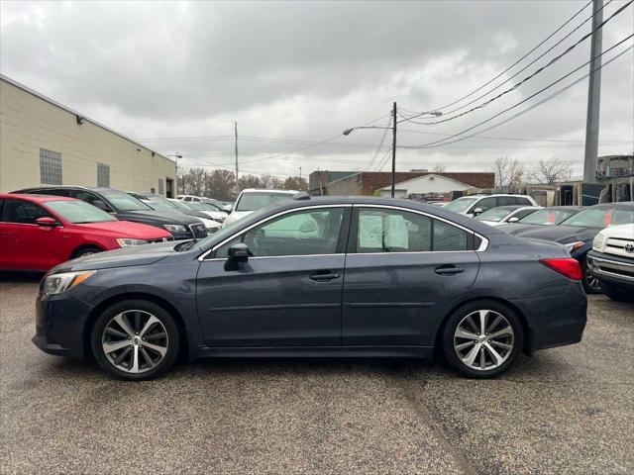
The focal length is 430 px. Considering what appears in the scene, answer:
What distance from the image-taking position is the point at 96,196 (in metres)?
9.43

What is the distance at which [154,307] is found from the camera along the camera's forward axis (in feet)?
11.4

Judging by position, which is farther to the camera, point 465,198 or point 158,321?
point 465,198

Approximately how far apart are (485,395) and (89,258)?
11.7 ft

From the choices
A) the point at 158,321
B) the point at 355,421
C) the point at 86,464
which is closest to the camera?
the point at 86,464

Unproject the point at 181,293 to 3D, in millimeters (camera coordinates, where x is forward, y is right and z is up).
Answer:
(3465, -1082, -448)

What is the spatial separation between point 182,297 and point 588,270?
594 centimetres

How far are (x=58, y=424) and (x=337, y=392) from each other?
1.96 m

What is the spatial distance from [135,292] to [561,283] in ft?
11.5

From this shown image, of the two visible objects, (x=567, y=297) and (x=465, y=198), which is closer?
(x=567, y=297)

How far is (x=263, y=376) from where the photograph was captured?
12.0ft

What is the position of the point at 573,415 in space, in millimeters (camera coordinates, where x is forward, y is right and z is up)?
(3072, 1818, -1262)

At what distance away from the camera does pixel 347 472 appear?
2.42 m

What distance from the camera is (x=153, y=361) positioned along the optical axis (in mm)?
3547

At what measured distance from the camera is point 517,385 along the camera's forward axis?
139 inches

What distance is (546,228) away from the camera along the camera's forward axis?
25.5ft

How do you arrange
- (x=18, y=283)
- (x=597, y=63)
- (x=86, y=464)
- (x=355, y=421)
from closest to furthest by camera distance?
(x=86, y=464)
(x=355, y=421)
(x=18, y=283)
(x=597, y=63)

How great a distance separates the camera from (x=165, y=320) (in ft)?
11.4

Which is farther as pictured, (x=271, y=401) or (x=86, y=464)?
(x=271, y=401)

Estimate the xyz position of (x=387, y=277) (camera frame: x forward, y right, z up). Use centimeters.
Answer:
(351, 57, -33)

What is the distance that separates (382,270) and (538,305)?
1.32 meters

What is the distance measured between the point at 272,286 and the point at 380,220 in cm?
107

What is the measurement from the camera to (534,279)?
11.8ft
